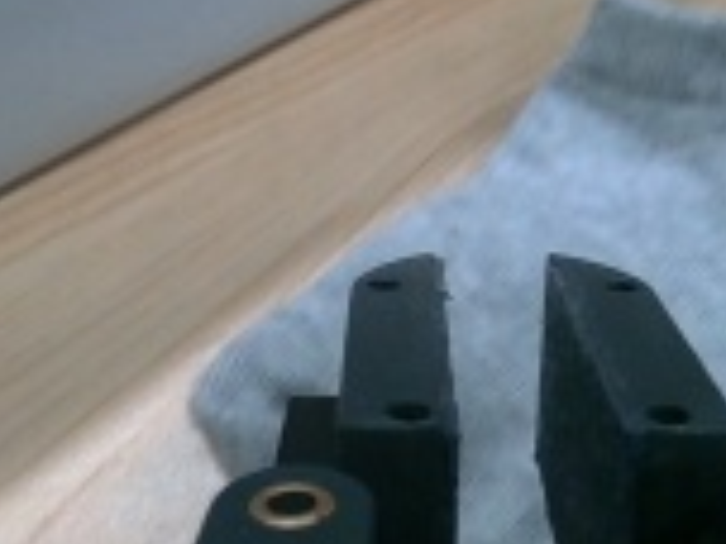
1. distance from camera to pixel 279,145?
177mm
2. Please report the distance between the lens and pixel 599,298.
88mm
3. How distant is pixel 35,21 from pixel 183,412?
58mm
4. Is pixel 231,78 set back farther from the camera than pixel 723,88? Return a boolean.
true
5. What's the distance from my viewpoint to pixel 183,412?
143mm
